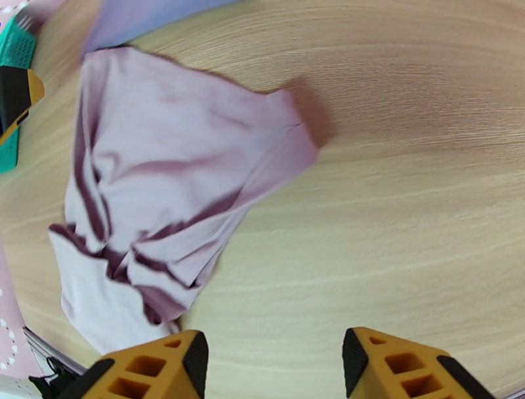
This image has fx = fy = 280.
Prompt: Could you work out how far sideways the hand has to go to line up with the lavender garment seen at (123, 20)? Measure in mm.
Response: It comes to 157 millimetres to the left.

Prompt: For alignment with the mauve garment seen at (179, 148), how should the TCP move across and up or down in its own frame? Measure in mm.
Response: It's 82 millimetres to the left and 26 millimetres up.

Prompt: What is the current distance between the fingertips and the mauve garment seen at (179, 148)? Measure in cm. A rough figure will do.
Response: 19 centimetres, roughly.

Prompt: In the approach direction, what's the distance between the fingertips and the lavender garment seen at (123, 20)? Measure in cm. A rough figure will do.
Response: 21 centimetres along the approach axis.

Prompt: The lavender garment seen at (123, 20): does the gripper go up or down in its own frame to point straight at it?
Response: Move up.

